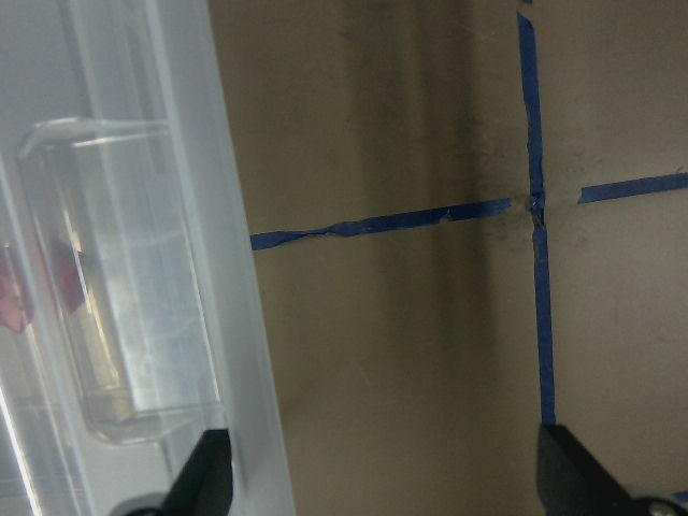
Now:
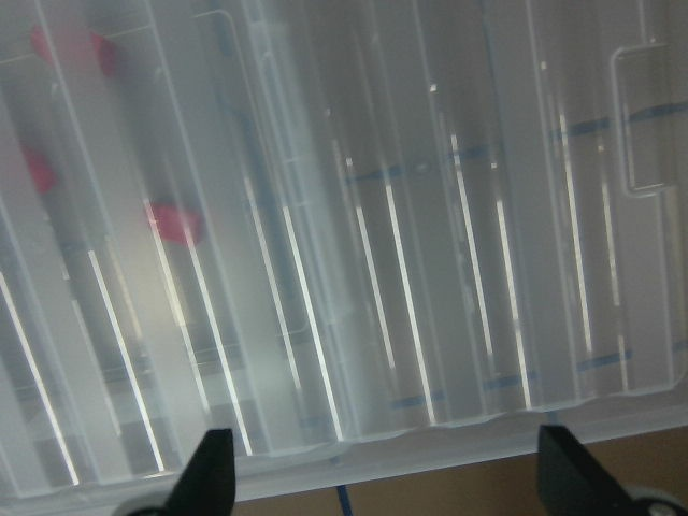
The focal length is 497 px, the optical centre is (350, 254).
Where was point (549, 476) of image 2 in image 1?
on the gripper
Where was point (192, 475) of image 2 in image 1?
on the gripper
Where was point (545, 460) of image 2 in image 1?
on the gripper
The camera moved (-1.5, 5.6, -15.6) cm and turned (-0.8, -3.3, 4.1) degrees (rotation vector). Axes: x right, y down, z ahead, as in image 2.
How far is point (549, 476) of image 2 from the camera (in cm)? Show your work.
Same point in image 1: it moves with the camera, so can't triangulate
Depth by eye ≈ 13.8 cm
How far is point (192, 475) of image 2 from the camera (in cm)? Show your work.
Same point in image 1: it moves with the camera, so can't triangulate
Depth by eye ≈ 11.7 cm
